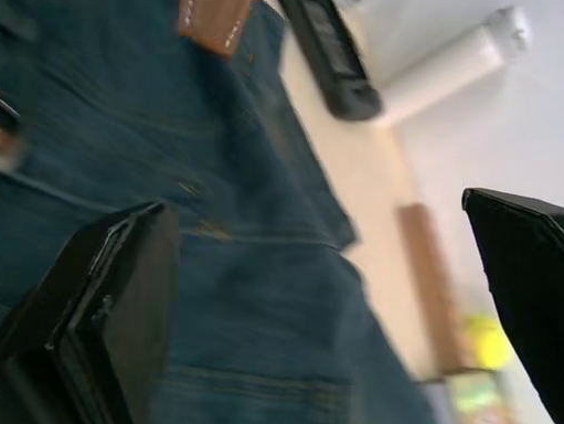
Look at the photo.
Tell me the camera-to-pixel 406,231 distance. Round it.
Looks like 54 cm.
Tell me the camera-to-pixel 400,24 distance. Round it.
Looks like 74 cm.
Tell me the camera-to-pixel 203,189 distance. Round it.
Looks like 29 cm.
